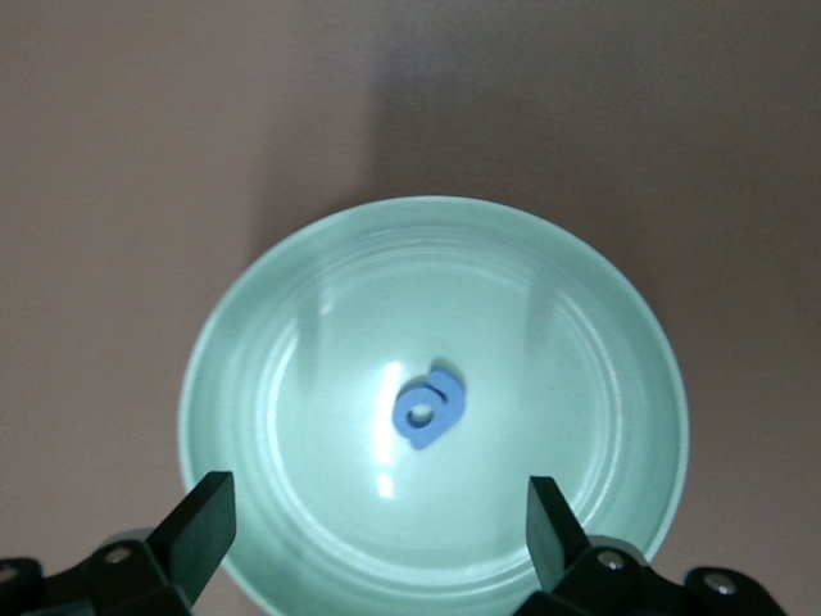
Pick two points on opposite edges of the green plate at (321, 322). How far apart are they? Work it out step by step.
Real span: about 19.5 cm
Opposite edges: (178, 406), (686, 406)
Apparent span = 686 - 178 = 508 px
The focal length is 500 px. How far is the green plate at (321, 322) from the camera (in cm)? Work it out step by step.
Distance = focal length * real span / apparent span = 500 * 19.5 / 508 = 19.2 cm
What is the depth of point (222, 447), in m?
0.210
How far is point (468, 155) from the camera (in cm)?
20.0
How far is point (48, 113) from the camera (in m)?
0.203
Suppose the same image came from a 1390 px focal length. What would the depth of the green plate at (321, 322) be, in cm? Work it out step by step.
Distance = focal length * real span / apparent span = 1390 * 19.5 / 508 = 53.4 cm
